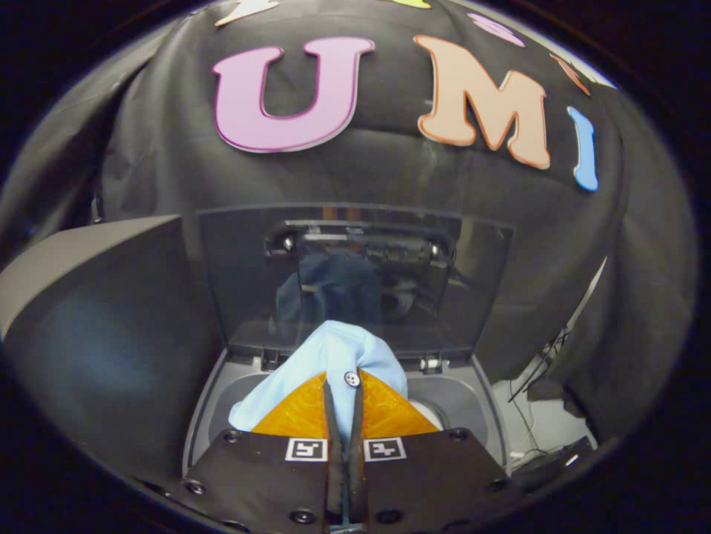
> Point to the washing machine, then give the depth in cm. Format: JSON
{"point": [207, 415], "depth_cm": 19.3}
> Need depth of point <512, 330> from the camera. (Unit: cm) Format: JSON
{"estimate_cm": 56.1}
> Determine whether point <405, 185> is positioned at a distance of less than 20 cm from the camera. Format: JSON
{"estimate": false}
